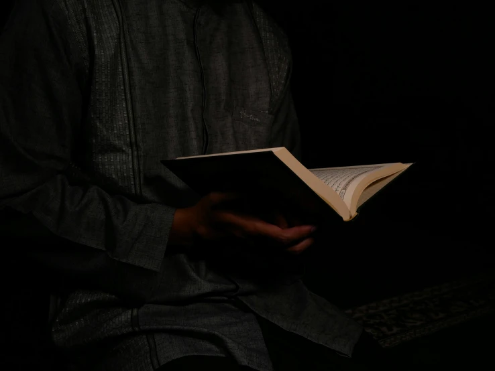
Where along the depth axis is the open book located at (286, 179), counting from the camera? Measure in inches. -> approximately 31.4 inches
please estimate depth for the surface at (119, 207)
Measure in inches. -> approximately 37.9 inches
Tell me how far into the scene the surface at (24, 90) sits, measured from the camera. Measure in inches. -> approximately 36.9 inches
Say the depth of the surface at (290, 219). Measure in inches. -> approximately 36.8 inches
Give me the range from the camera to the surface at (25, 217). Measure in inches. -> approximately 36.1 inches
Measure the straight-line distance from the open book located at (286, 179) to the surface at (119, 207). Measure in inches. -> approximately 11.0 inches
